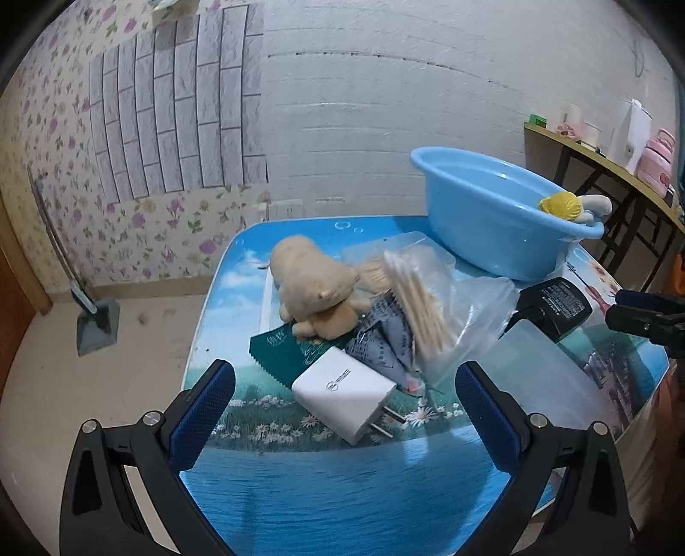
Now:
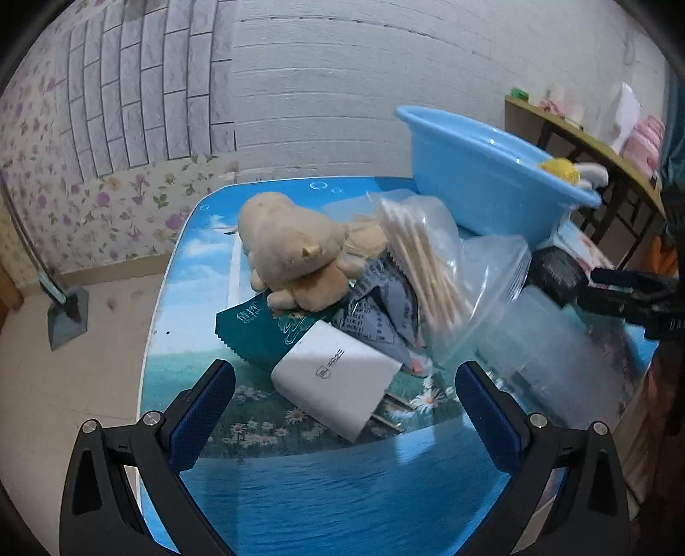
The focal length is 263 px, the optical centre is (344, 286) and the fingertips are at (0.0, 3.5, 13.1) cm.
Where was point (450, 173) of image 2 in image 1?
[457, 215]
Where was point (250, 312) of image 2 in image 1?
[278, 337]
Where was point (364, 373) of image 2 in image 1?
[364, 389]
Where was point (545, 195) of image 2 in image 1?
[545, 232]
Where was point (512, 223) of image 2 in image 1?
[516, 259]
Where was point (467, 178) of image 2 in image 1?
[472, 220]
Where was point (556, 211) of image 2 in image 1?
[560, 245]
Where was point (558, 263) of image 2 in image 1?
[560, 295]
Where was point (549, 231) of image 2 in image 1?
[554, 263]
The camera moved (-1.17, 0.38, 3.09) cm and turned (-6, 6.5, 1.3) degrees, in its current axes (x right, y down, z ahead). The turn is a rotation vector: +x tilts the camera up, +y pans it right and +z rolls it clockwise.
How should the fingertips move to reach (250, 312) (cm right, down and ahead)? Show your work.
In image 1: (278, 337)
Lens distortion: small
Corrected for the turn = (278, 337) rotated by (6, -6.5, -1.3) degrees = (247, 312)
Shift in x = 247 - 250 = -3 px, too small to triangulate
Depth by eye ~ 14.2 cm
Right of the camera ~ -5.3 cm
Down from the camera ~ 1.5 cm
Offset = (right, down, depth) - fingertips = (-5.3, 1.5, 14.2) - (0.0, 3.5, 13.1) = (-5.3, -2.0, 1.1) cm
Is that point where the fingertips would close? no
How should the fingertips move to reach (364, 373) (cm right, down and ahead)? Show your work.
In image 1: (364, 389)
Lens distortion: small
Corrected for the turn = (364, 389) rotated by (6, -6.5, -1.3) degrees = (336, 358)
Shift in x = 336 - 364 = -28 px
Pixels from centre = 336 - 344 = -8 px
Depth = (focal length * move right - pixels from centre * move ahead) / shift = (263 * (-1.17) - (-8) * 3.09) / (-28) = (-307.71 - (-24.72)) / (-28) = -282.99 / (-28) = 10.1 cm
Right of the camera ~ 0.8 cm
Down from the camera ~ 3.5 cm
Offset = (right, down, depth) - fingertips = (0.8, 3.5, 10.1) - (0.0, 3.5, 13.1) = (0.8, 0.0, -3.0) cm
Is that point where the fingertips would close? maybe
